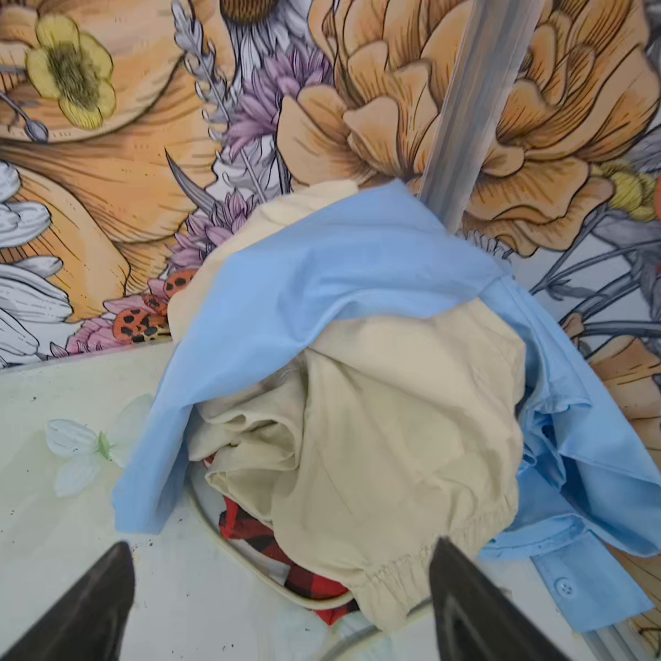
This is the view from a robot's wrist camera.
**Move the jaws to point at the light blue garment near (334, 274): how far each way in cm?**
right 3.1 cm and up 2.9 cm

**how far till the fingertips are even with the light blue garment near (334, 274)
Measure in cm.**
13.6 cm

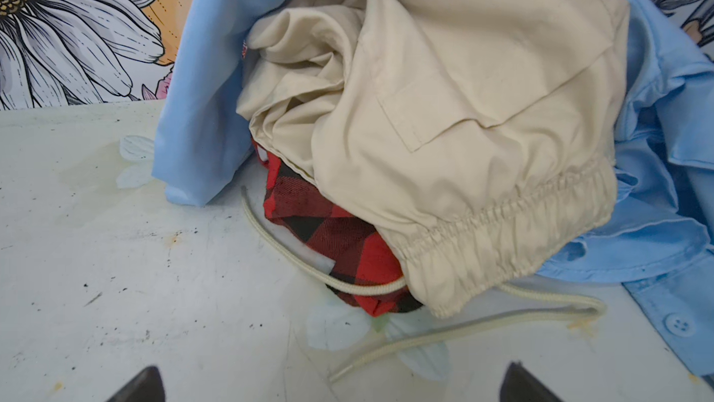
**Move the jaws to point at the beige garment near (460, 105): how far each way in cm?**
right 6.6 cm and up 4.5 cm

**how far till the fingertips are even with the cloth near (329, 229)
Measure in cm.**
12.7 cm

